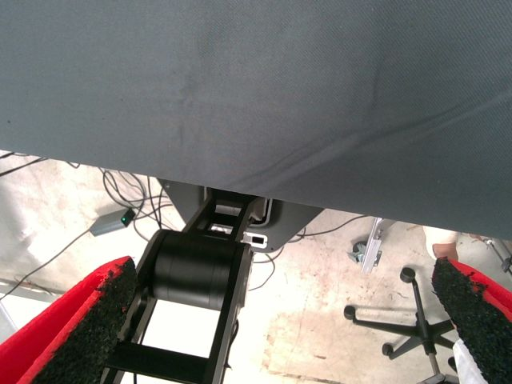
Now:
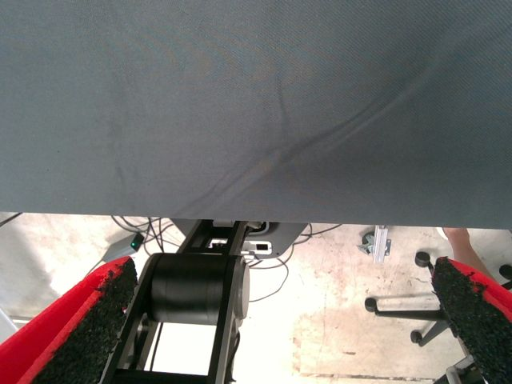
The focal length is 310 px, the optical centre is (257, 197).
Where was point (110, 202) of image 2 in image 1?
[161, 163]
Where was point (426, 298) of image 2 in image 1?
[403, 313]
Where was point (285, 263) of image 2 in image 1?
[272, 260]
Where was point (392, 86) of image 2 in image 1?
[493, 85]
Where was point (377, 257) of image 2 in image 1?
[365, 266]
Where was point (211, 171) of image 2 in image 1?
[280, 146]
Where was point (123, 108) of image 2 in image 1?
[206, 63]
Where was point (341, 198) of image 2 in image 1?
[404, 193]
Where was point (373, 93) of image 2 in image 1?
[471, 89]
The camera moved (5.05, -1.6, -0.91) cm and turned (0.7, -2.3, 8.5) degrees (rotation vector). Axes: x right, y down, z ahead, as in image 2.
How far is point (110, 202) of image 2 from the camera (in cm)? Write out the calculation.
Same point in image 1: (161, 163)
Lens distortion: small
Without the rotation = (161, 163) rotated by (-0.7, 2.3, -8.5) degrees = (171, 181)
Shift in x = 171 - 110 = 61 px
Pixels from centre = 171 - 257 = -86 px
Depth = (focal length · move right - pixels from centre · move ahead) / shift = (310 · 5.05 - (-86) · (-0.91)) / 61 = (1565.5 - 78.26) / 61 = 1487.24 / 61 = 24.4 cm
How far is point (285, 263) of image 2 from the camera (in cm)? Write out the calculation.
Same point in image 1: (272, 260)
Lens distortion: small
Without the rotation = (272, 260) rotated by (-0.7, 2.3, -8.5) degrees = (294, 260)
Shift in x = 294 - 285 = 9 px, too small to triangulate
Estimated depth ≈ 161.5 cm
